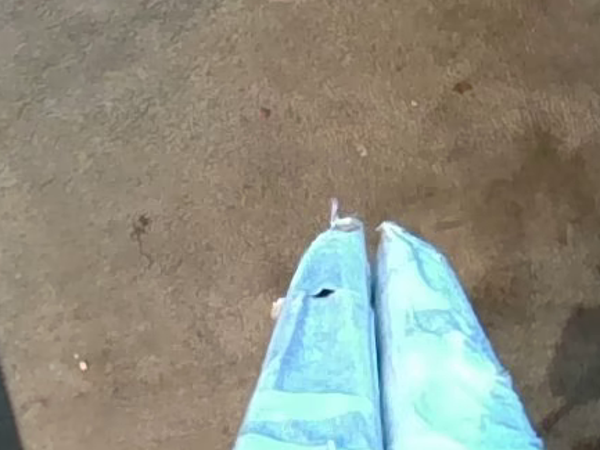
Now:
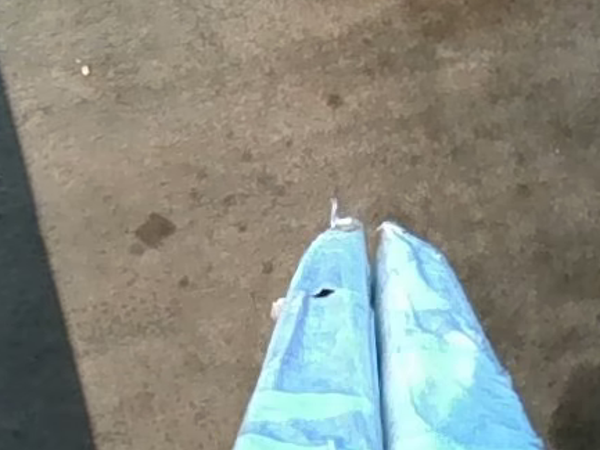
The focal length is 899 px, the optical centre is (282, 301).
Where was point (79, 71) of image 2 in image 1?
[77, 365]
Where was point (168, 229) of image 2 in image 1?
out of view
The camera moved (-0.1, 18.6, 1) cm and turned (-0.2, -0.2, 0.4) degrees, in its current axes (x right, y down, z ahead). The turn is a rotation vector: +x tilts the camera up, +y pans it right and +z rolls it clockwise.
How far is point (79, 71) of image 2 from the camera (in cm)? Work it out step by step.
In image 1: (77, 365)
Lens distortion: small
Without the rotation = (77, 365) rotated by (0.2, 0.2, -0.4) degrees = (81, 363)
Parallax in y = 363 - 71 = 292 px
Pixels from centre = 363 - 301 = 62 px
Depth = (focal length * move down - pixels from centre * move ahead) / parallax = (899 * 18.6 - 62 * 1) / 292 = (16721.4 - 62) / 292 = 16659.4 / 292 = 57.1 cm
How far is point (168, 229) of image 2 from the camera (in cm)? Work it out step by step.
In image 1: out of view, so can't triangulate
Estimated depth ~ 57.1 cm
